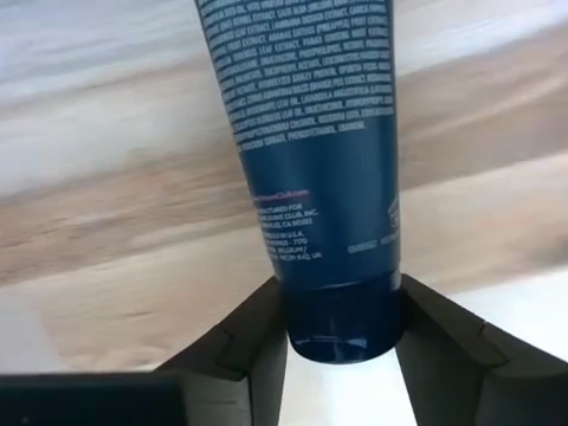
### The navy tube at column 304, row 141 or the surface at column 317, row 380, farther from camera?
the surface at column 317, row 380

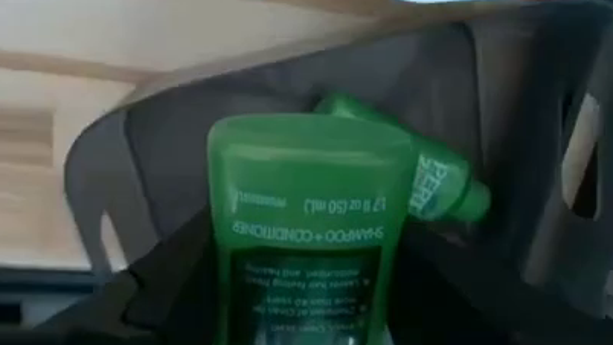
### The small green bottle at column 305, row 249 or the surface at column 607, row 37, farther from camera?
the surface at column 607, row 37

